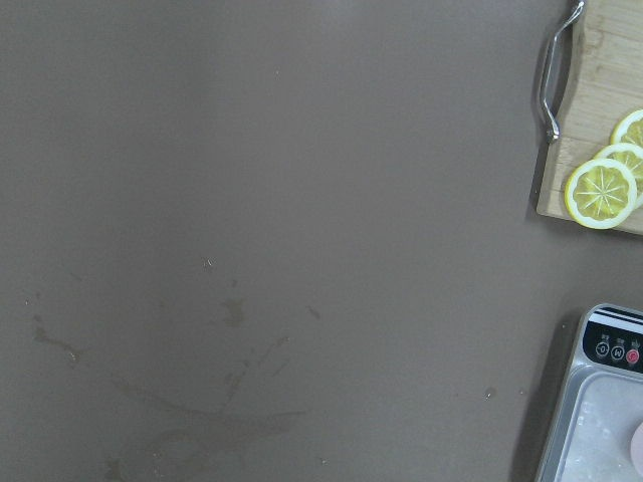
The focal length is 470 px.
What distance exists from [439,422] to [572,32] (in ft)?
1.140

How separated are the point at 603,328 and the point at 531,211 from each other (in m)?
0.114

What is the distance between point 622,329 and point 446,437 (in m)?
0.174

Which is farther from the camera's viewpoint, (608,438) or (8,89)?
(608,438)

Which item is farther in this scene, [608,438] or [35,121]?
[608,438]

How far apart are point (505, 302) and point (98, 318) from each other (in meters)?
0.336

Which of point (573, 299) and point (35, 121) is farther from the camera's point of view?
point (573, 299)

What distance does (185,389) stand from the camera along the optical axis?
380 mm

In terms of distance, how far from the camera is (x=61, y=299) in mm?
365

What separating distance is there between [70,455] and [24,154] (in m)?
0.241

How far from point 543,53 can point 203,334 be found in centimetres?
36.4

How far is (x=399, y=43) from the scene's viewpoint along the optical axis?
0.378m

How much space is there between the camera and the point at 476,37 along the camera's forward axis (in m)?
0.383

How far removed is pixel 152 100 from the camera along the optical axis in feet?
1.185

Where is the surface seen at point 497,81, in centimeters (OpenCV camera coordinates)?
(14.6, -13.5, 38.8)

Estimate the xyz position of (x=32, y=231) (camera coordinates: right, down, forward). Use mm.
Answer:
(-223, -10, 359)

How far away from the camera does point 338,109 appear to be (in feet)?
1.235

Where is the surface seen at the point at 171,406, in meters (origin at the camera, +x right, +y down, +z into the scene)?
(-0.122, 0.132, 0.380)

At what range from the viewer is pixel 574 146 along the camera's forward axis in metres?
0.380

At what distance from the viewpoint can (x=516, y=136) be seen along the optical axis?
39.2cm

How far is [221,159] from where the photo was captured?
37.0 cm
